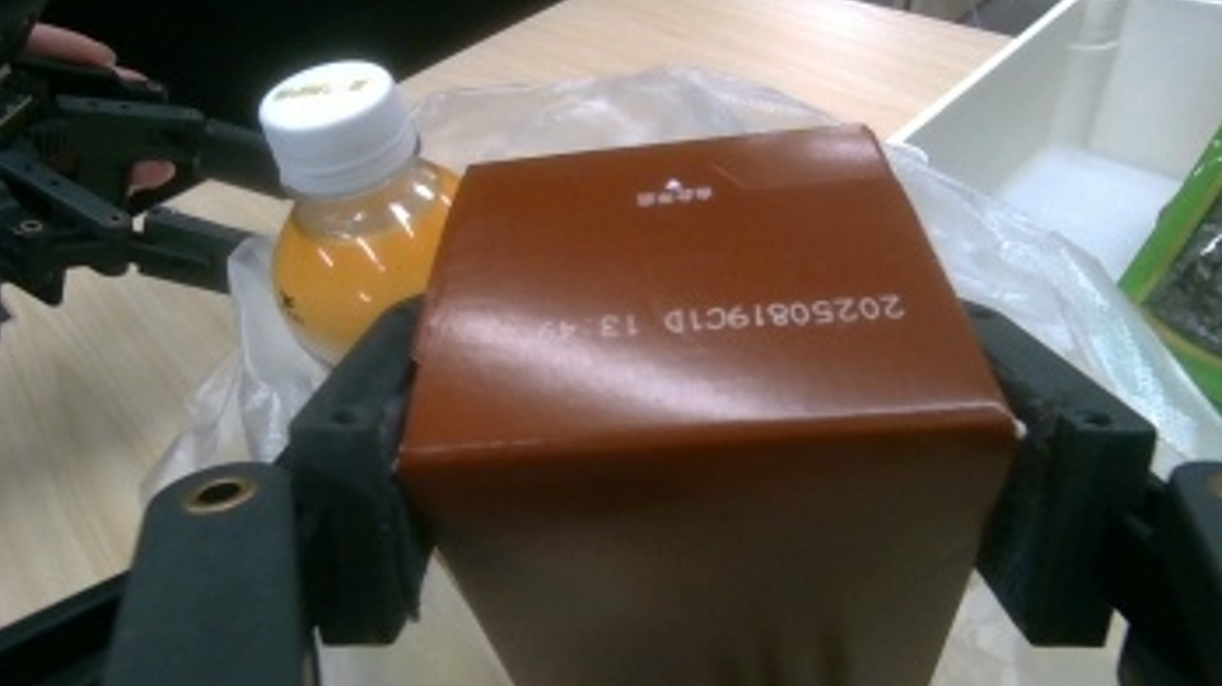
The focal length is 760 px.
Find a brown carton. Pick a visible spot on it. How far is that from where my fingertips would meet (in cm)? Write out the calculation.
Where the fingertips would meet: pixel (676, 336), depth ~ 11.2 cm
Brown carton: pixel (705, 453), depth ~ 6.8 cm
Forward = object depth - fingertip depth = 6.8 - 11.2 = -4.4 cm
Right of the fingertips ~ -0.1 cm
Down from the fingertips ~ 0.8 cm
Total distance = sqrt(forward**2 + right**2 + down**2) = sqrt((-4.4)**2 + (-0.1)**2 + 0.8**2) = 4.5 cm
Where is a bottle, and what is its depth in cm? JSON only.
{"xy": [372, 194], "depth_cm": 17.1}
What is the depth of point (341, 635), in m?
0.075
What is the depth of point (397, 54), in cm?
137.9
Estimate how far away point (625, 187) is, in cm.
9.3
